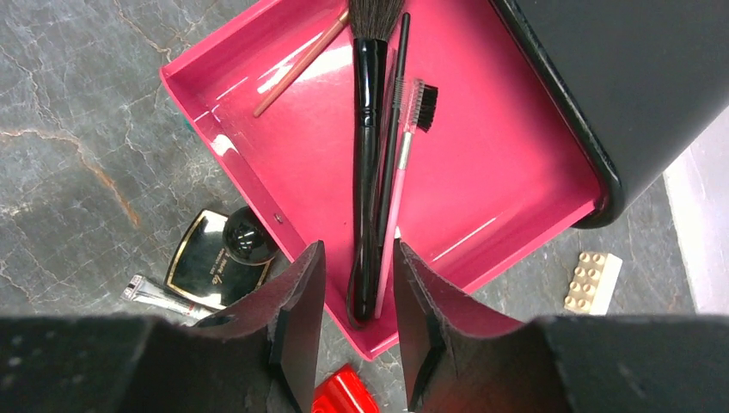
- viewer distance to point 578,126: 6 inches
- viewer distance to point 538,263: 15 inches
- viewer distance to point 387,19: 7 inches
